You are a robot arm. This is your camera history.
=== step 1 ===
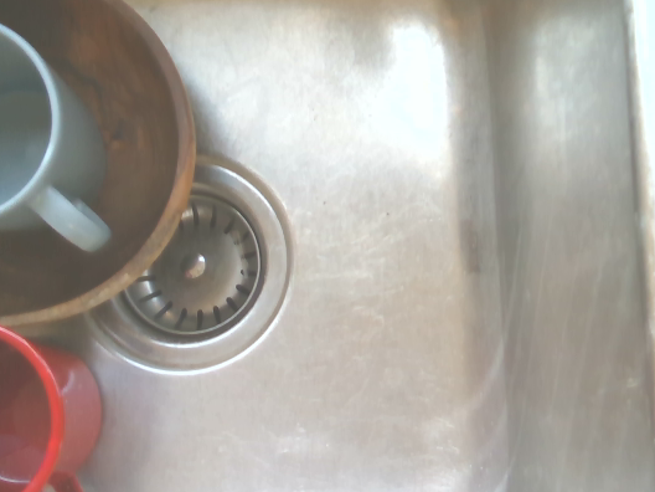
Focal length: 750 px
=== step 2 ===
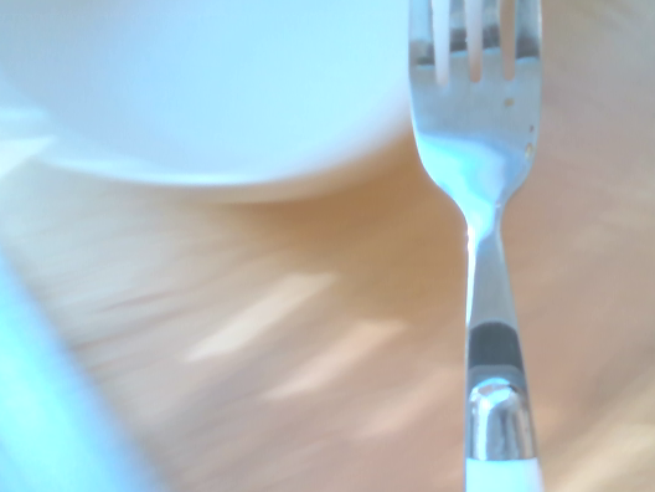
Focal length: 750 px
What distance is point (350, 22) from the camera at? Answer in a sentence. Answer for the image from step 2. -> The range from the camera to point (350, 22) is 32.5 cm.
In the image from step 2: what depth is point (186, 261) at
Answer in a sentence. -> Point (186, 261) is at a depth of 31.5 cm.
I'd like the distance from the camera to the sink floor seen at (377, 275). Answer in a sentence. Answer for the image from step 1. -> The range from the camera to the sink floor seen at (377, 275) is 33.6 cm.
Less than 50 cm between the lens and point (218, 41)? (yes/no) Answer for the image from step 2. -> yes
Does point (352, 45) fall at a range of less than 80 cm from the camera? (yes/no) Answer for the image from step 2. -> yes
